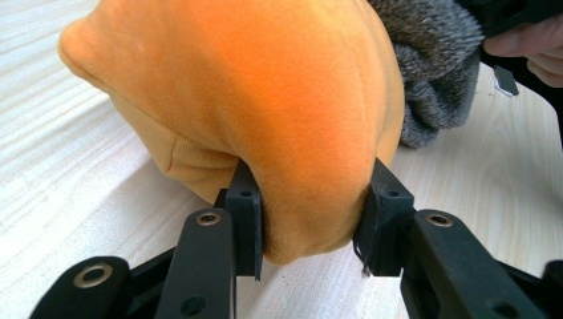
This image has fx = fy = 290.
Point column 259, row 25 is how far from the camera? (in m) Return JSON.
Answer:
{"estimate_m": 0.067}
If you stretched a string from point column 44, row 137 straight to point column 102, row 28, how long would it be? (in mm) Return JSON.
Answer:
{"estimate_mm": 96}
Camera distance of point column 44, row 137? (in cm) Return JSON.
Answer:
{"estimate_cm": 14.4}
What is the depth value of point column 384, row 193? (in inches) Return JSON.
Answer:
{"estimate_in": 3.0}
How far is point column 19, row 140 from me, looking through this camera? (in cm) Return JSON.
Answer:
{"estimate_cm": 14.0}
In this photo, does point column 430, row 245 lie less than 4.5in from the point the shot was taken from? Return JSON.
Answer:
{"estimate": true}
